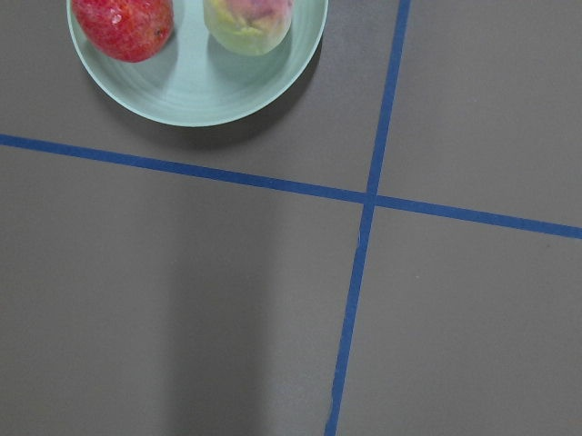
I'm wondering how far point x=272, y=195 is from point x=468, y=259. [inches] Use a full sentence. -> Point x=468, y=259 and point x=272, y=195 are 7.4 in apart.
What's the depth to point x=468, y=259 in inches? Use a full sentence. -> The estimated depth of point x=468, y=259 from the camera is 15.0 in.
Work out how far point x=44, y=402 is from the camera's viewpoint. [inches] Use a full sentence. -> The distance from the camera to point x=44, y=402 is 15.5 in.
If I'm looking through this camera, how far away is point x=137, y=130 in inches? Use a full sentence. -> The z-distance from the camera to point x=137, y=130 is 15.5 in.
